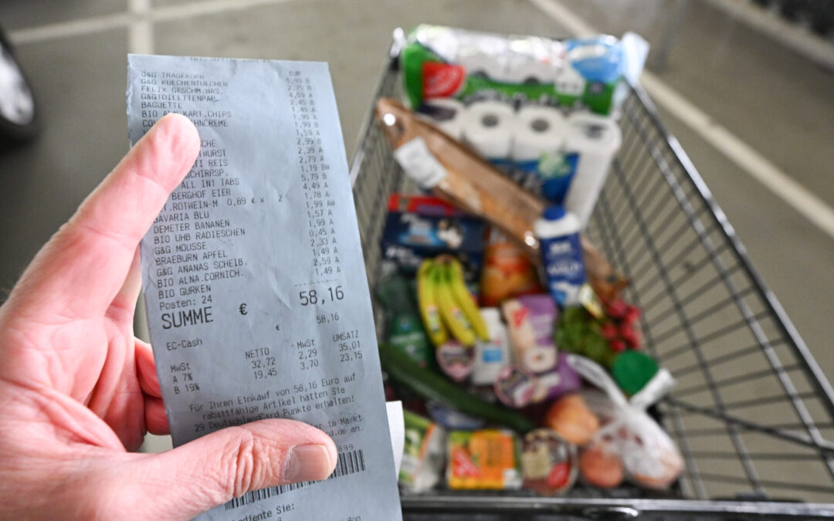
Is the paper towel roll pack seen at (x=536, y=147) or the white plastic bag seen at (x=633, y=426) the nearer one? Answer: The white plastic bag
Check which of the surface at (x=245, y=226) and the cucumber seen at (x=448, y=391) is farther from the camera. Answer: The cucumber seen at (x=448, y=391)
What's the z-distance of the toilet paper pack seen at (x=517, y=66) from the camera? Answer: About 992 millimeters
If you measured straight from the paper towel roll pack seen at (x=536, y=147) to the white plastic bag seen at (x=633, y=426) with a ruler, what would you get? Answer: About 478 millimeters
